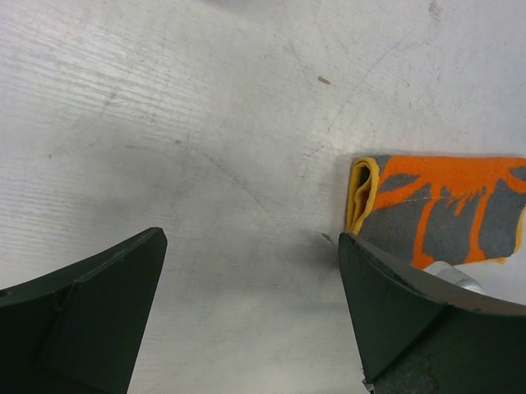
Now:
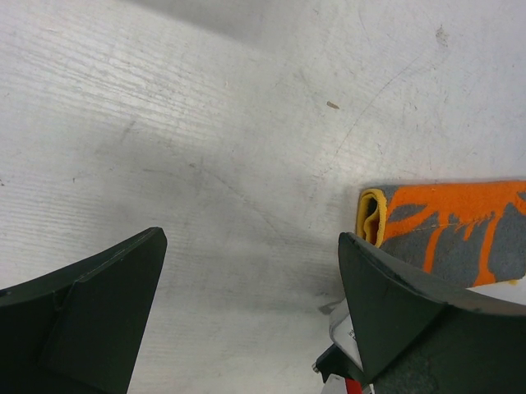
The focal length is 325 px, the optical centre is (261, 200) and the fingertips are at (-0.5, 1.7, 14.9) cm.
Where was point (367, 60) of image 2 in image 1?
[359, 33]
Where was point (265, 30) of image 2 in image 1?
out of view
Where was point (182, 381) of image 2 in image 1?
[172, 368]
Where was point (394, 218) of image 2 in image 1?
[385, 188]
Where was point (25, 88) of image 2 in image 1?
out of view
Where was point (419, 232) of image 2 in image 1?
[410, 204]
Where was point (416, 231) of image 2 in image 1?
[407, 202]
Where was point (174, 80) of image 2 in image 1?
[157, 49]
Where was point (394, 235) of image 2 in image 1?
[384, 206]
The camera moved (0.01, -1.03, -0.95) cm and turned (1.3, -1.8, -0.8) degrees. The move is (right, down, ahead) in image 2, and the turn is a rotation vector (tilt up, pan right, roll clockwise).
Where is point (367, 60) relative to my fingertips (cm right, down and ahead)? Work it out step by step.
Match in image 1: (359, 33)
Lens distortion: small
With the camera's turn undone = (359, 33) rotated by (-1.3, 1.8, 0.8) degrees = (371, 42)
Disparity in y = 42 - 60 = -18 px
Pixels from centre = 42 - 200 = -158 px
Depth = (focal length * move down - pixels from centre * move ahead) / disparity = (325 * (-1.03) - (-158) * (-0.95)) / (-18) = (-334.75 - 150.1) / (-18) = -484.85 / (-18) = 26.9 cm
Right of the camera ~ 8.9 cm
Down from the camera ~ -11.8 cm
Offset = (right, down, depth) - fingertips = (8.9, -11.8, 26.9) - (-0.5, 1.7, 14.9) = (9.4, -13.5, 12.0) cm
Is that point where the fingertips would close? no
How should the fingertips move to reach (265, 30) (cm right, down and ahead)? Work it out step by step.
Match in image 1: out of view, so can't triangulate
Depth ~ 23.0 cm
Right of the camera ~ 0.3 cm
Down from the camera ~ -12.2 cm
Offset = (right, down, depth) - fingertips = (0.3, -12.2, 23.0) - (-0.5, 1.7, 14.9) = (0.8, -13.9, 8.1) cm
Is that point where the fingertips would close? no
